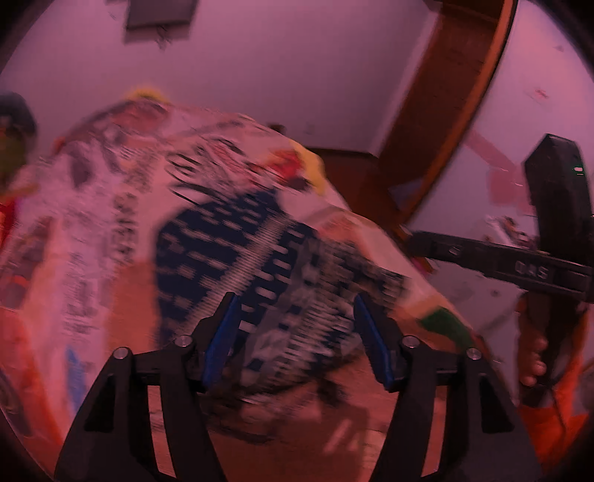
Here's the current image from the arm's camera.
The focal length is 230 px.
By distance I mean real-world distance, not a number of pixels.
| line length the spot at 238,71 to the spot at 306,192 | 124.0 cm |
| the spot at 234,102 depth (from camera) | 131.3 cm |
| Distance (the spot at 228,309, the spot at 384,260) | 33.3 cm |
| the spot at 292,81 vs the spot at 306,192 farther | the spot at 292,81 |
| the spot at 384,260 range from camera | 37.8 cm |
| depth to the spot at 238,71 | 114.3 cm |
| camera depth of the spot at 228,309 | 10.0 cm |
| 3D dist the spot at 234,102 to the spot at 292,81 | 44.6 cm |
